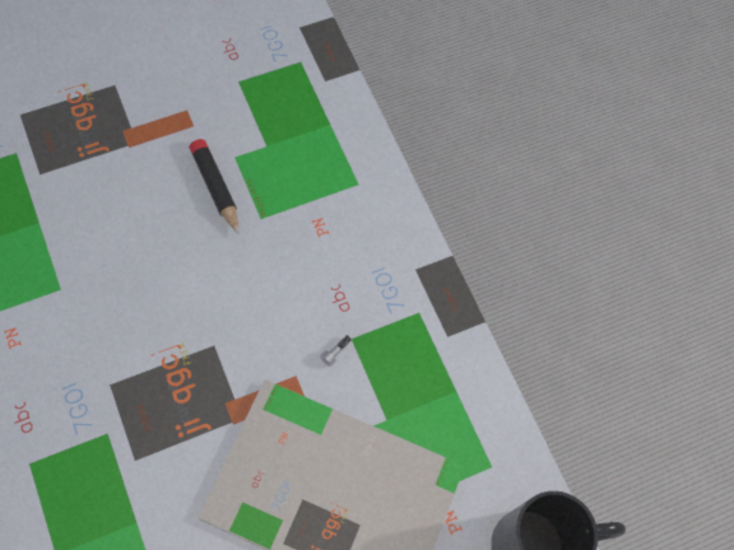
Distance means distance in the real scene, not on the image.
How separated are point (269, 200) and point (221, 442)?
25.1 cm

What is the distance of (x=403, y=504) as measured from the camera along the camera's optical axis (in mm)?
824

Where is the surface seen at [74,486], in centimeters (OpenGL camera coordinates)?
(-26.1, -18.9, -82.0)

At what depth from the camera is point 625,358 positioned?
1590 millimetres

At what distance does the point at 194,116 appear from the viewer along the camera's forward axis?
0.97 m

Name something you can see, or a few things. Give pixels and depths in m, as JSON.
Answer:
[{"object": "marker", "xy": [214, 182], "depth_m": 0.921}, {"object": "book", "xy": [330, 488], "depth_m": 0.825}, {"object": "mug", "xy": [549, 534], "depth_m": 0.828}]

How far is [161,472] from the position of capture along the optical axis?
0.83 metres

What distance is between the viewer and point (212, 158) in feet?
3.07

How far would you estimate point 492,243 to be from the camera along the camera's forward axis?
1655mm

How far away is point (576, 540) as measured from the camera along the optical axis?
778 mm

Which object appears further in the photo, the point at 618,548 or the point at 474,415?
the point at 618,548

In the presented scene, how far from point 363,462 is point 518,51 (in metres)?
1.20

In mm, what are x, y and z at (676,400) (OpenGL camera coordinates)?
(523, -212, -1567)

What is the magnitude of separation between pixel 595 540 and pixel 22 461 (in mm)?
501

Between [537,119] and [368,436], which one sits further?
[537,119]

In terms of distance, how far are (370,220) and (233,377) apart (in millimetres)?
211

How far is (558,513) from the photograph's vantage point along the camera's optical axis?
31.30 inches

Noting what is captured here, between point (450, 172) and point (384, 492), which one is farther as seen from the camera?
point (450, 172)
